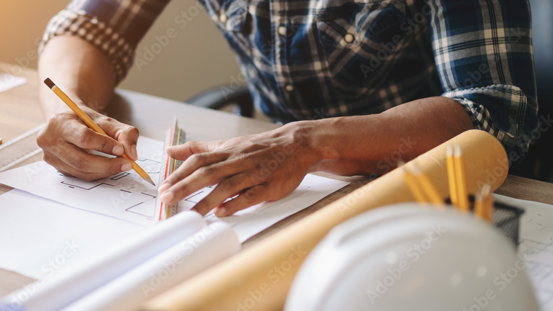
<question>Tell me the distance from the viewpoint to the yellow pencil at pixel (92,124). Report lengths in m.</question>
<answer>1.044 metres</answer>
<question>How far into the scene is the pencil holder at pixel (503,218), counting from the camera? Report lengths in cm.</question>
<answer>80.7 centimetres</answer>
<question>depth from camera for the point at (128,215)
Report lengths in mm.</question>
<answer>939 millimetres</answer>
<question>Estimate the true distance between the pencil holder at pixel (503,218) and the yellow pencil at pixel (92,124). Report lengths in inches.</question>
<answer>19.7 inches</answer>
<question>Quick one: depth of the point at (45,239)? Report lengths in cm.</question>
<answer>89.0 centimetres</answer>
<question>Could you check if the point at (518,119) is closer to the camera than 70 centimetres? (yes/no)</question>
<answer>No</answer>
